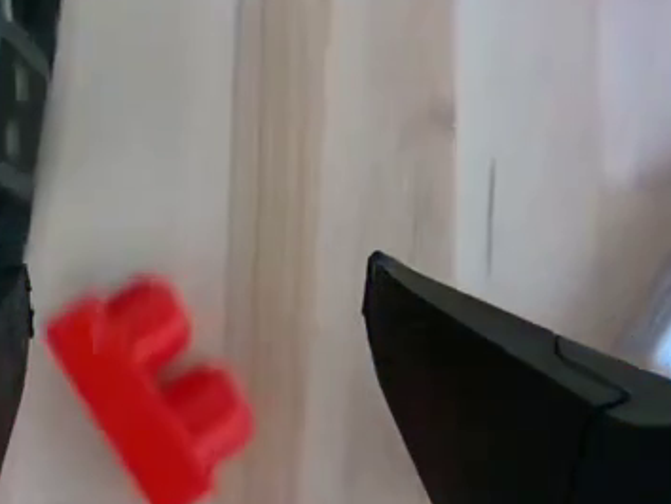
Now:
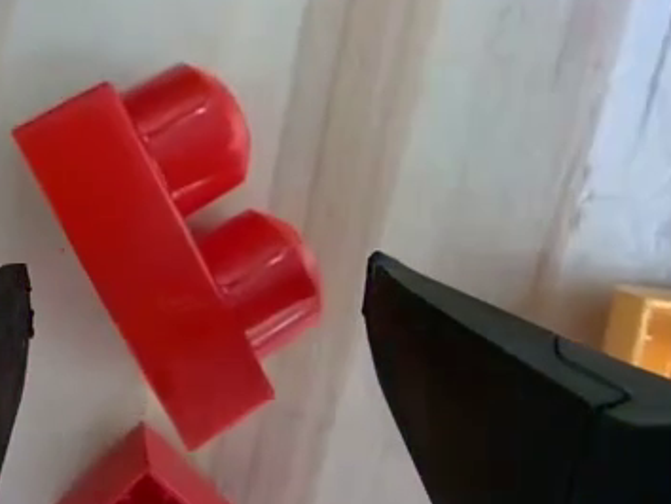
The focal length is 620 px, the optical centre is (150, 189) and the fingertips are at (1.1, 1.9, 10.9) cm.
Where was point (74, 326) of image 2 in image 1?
[85, 459]
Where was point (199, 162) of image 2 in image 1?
[159, 336]
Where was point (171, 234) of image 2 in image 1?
[144, 389]
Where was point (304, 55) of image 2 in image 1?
[232, 255]
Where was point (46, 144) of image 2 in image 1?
[60, 336]
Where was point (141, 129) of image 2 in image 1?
[119, 321]
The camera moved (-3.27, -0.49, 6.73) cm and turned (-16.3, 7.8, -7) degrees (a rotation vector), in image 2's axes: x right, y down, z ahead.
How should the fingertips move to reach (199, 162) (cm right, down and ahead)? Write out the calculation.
Same point in image 1: (159, 336)
Lens distortion: small
Without the rotation = (159, 336) rotated by (16.3, -7.8, 7) degrees = (68, 152)
Disparity in x = 68 - 199 = -131 px
Pixels from centre = 68 - 150 = -82 px
Depth = (focal length * move right - pixels from centre * move ahead) / disparity = (620 * (-3.27) - (-82) * 6.73) / (-131) = (-2027.4 - (-551.86)) / (-131) = -1475.54 / (-131) = 11.3 cm
Right of the camera = (x - centre x) * depth / focal length = (199 - 150) * 11.3 / 620 = 0.9 cm
Down from the camera = (y - centre y) * depth / focal length = (162 - 189) * 11.3 / 620 = -0.5 cm
Offset = (right, down, depth) - fingertips = (0.9, -0.5, 11.3) - (1.1, 1.9, 10.9) = (-0.2, -2.4, 0.4) cm
Between the fingers? no
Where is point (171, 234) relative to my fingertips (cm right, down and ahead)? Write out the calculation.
Same point in image 1: (144, 389)
Lens distortion: small
Without the rotation = (144, 389) rotated by (16.3, -7.8, 7) degrees = (48, 200)
Disparity in x = 48 - 171 = -123 px
Pixels from centre = 48 - 150 = -102 px
Depth = (focal length * move right - pixels from centre * move ahead) / disparity = (620 * (-3.27) - (-102) * 6.73) / (-123) = (-2027.4 - (-686.46)) / (-123) = -1340.94 / (-123) = 10.9 cm
Right of the camera = (x - centre x) * depth / focal length = (171 - 150) * 10.9 / 620 = 0.4 cm
Down from the camera = (y - centre y) * depth / focal length = (234 - 189) * 10.9 / 620 = 0.8 cm
Offset = (right, down, depth) - fingertips = (0.4, 0.8, 10.9) - (1.1, 1.9, 10.9) = (-0.7, -1.1, 0.0) cm
Between the fingers? maybe
